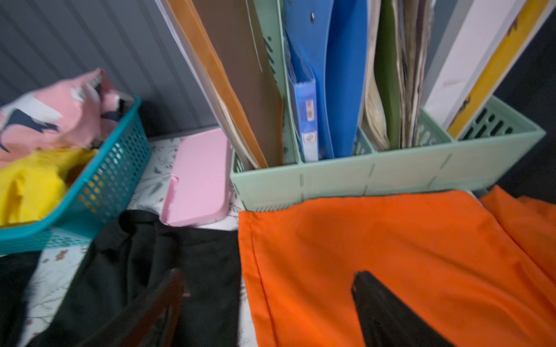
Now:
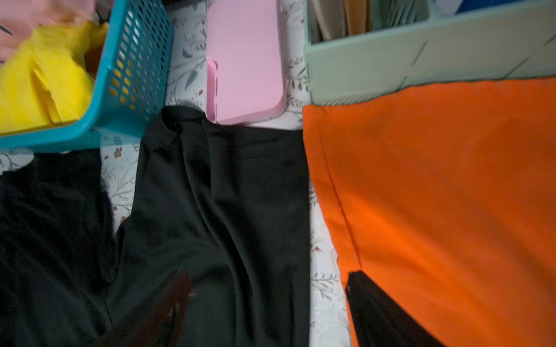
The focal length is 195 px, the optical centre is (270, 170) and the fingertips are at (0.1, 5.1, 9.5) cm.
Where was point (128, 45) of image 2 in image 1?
[108, 164]
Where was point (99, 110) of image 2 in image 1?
[62, 212]
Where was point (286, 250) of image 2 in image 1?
out of view
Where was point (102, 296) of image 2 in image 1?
out of view
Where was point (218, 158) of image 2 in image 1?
[161, 256]
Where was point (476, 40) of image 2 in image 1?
[331, 175]
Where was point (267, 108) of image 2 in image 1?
[210, 213]
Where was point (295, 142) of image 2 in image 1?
[231, 241]
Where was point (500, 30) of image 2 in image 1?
[340, 170]
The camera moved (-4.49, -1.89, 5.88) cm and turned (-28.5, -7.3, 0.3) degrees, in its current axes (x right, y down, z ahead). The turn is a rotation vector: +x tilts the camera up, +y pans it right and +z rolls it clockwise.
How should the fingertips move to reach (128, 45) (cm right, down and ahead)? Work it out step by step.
In image 1: (108, 164)
Lens distortion: small, but non-square pixels can throw off triangulation
Depth by eye ≈ 21.4 cm
Right of the camera ≈ -15.6 cm
Down from the camera ≈ -12.9 cm
Offset = (right, down, depth) − fingertips = (-15.6, -12.9, 21.4) − (0.1, 5.1, 9.5) = (-15.7, -18.0, 11.9) cm
Is that point where the fingertips would close? no
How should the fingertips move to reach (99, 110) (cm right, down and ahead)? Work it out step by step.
In image 1: (62, 212)
Lens distortion: small
Without the rotation = (62, 212) rotated by (28.5, 7.3, -0.3) degrees = (106, 114)
Shift in x = 106 − 99 = 7 px, too small to triangulate
Depth by eye ≈ 17.7 cm
Right of the camera ≈ -15.5 cm
Down from the camera ≈ -5.1 cm
Offset = (right, down, depth) − fingertips = (-15.5, -5.1, 17.7) − (0.1, 5.1, 9.5) = (-15.6, -10.2, 8.2) cm
Is that point where the fingertips would close? no
